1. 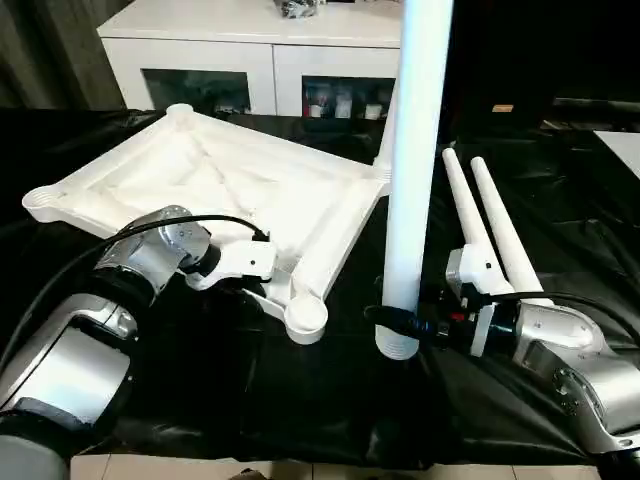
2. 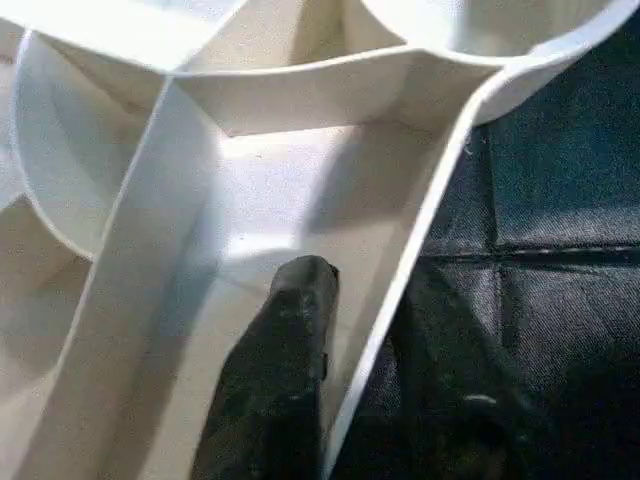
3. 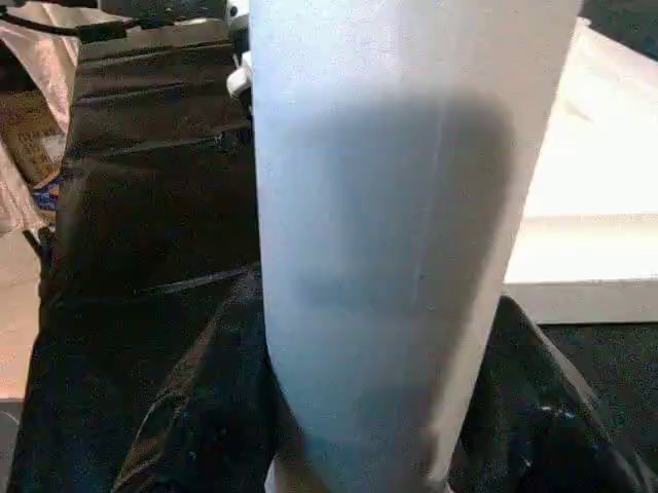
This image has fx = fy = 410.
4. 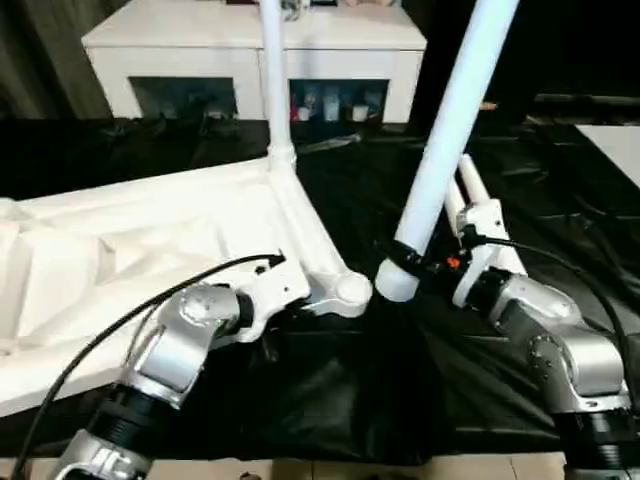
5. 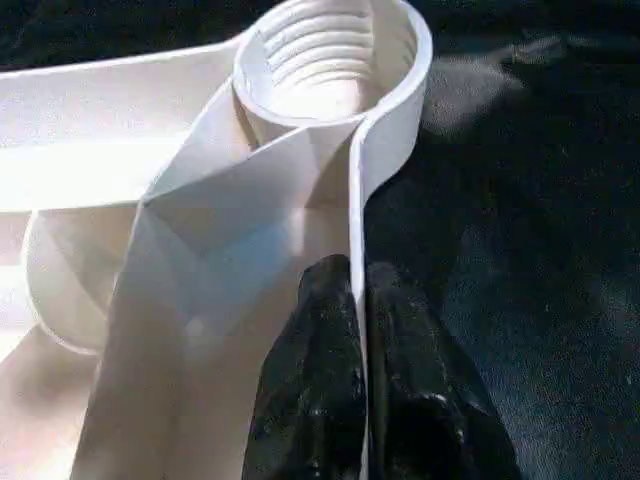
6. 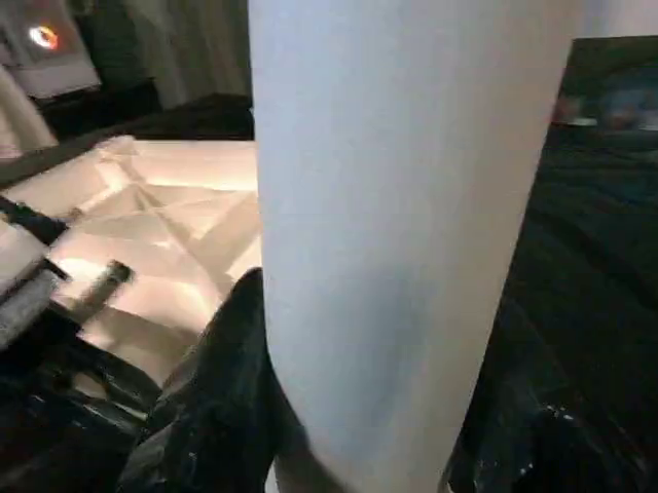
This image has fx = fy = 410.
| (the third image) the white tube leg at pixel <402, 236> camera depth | 5.2cm |
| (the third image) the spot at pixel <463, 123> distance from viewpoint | 4.6cm |
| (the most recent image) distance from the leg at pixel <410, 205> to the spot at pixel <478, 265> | 1.6cm |
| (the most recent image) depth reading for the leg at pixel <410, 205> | 5.3cm |
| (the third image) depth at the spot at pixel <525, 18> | 4.3cm |
